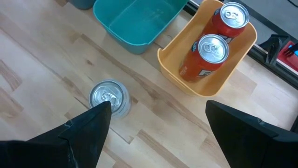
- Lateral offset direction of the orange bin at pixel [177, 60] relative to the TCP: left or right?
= right
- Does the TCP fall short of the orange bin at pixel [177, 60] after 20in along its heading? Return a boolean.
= false
